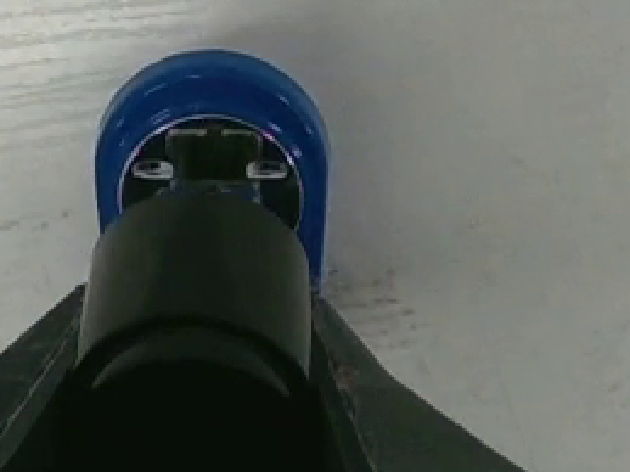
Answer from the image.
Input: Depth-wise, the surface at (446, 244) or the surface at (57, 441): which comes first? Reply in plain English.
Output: It looks like the surface at (57, 441) is nearer.
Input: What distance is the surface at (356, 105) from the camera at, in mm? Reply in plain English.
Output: That's 182 mm.
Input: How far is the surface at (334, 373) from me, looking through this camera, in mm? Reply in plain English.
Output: Roughly 108 mm.
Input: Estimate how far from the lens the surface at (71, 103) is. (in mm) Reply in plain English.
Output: I'd estimate 179 mm.
